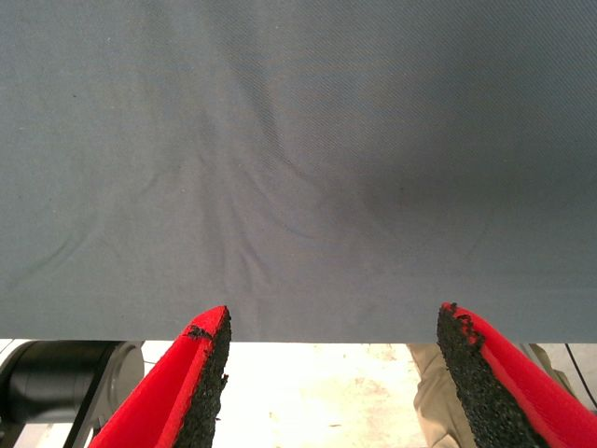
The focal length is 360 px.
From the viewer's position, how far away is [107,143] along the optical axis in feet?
0.612

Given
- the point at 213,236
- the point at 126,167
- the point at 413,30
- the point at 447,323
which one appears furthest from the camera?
the point at 213,236

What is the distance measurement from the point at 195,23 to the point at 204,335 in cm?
13.9

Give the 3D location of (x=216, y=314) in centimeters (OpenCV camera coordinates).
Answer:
(-2.1, 2.3, 8.5)

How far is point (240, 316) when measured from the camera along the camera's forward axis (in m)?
0.263

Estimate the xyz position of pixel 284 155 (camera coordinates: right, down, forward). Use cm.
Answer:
(-1.0, -3.4, 19.3)

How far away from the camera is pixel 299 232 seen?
0.222 meters

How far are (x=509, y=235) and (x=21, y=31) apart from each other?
10.94 inches

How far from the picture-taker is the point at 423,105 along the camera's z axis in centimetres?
17.8

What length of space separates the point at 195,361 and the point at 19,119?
0.182m

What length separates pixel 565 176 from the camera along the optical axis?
0.201m

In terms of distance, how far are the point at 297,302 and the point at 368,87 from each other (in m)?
0.153

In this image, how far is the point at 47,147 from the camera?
18.7 cm

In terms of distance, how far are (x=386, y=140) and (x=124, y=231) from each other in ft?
0.538

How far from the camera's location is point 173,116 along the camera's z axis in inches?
7.05

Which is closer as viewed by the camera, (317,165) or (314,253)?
(317,165)

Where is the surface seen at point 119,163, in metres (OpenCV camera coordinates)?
(-0.100, -0.030, 0.193)

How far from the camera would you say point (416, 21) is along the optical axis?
0.158 meters

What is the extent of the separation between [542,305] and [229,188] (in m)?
0.235

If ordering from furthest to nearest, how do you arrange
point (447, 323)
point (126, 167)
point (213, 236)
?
point (213, 236), point (126, 167), point (447, 323)

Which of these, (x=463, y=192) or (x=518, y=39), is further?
(x=463, y=192)

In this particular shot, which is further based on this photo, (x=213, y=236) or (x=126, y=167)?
(x=213, y=236)

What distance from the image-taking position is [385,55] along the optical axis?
0.543ft
